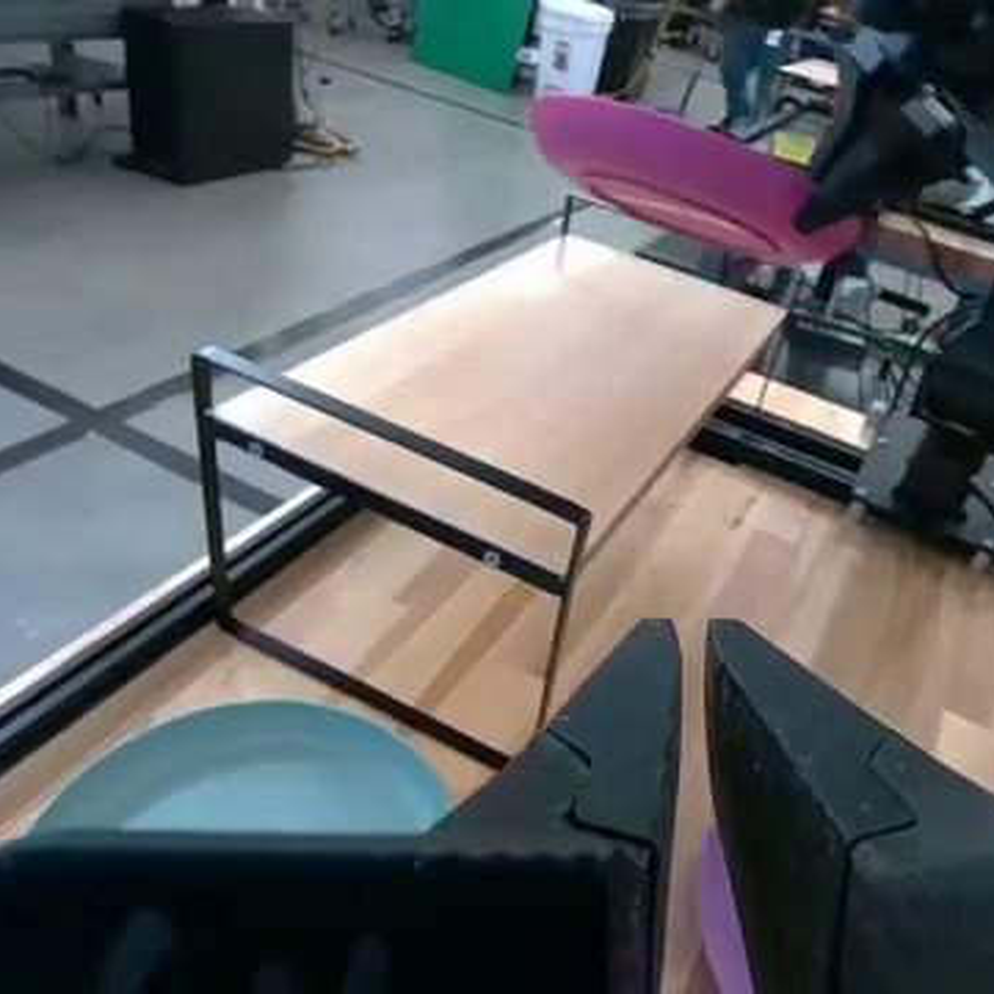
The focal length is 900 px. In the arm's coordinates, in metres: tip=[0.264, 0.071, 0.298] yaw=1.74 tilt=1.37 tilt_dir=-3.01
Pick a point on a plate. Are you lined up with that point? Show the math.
Plate: at (680, 180)
Spot straight below the gripper: below the image
Gap right in the image ≈ 0.022 m
Gap up in the image ≈ 0.368 m
Image right, in the arm's axes = (cos(yaw), sin(yaw)) = (cos(1.74), sin(1.74)) = (-0.168, 0.986)
Image up, in the arm's axes = (-sin(yaw), cos(yaw)) = (-0.986, -0.168)
Move = gap right × image right + gap up × image up = 0.022 × (-0.168, 0.986) + 0.368 × (-0.986, -0.168) = (-0.367, -0.040) m
Target = tip + move = (0.264, 0.071) + (-0.367, -0.040) = (-0.103, 0.031) m
Length of the move = √((-0.367)² + (-0.040)²) = 0.369 m
Lined up (within 0.02 m)? 0.369 ≥ 0.02, so no
